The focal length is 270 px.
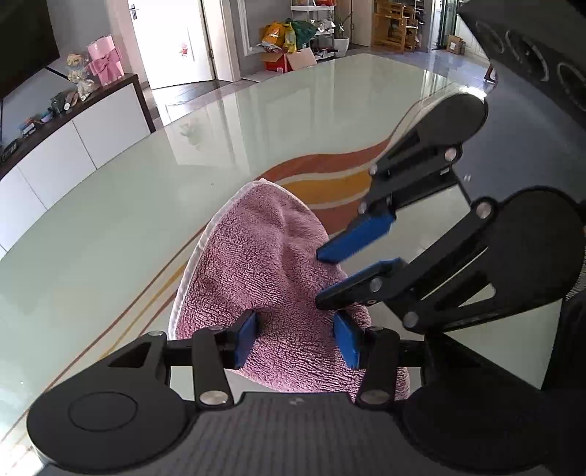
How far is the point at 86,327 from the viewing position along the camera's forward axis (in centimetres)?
22.8

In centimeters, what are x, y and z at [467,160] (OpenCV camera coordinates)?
(8.7, -4.5, 11.3)

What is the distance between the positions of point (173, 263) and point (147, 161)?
0.796 feet

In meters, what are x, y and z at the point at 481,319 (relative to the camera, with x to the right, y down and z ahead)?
(0.074, 0.027, 0.087)

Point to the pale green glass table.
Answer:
(146, 204)

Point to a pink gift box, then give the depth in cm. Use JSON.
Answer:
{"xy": [104, 60], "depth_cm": 96.0}

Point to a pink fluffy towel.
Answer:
(264, 264)

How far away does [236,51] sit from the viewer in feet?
5.741

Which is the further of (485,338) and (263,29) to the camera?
(263,29)

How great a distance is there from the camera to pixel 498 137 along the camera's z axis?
0.097 meters

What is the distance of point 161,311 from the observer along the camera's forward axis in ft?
0.790

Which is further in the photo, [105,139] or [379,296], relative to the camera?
[105,139]

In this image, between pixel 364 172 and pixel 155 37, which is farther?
pixel 155 37

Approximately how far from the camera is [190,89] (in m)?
2.048

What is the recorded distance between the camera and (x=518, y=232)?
3.31 inches

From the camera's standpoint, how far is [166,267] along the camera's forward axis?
0.890 feet

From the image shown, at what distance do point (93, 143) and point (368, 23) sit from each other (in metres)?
3.293

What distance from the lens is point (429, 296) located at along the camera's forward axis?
0.344ft

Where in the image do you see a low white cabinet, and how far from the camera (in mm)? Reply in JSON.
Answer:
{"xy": [73, 146], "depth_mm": 1011}

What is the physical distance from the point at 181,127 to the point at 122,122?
43.93 inches

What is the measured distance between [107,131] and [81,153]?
0.187 meters
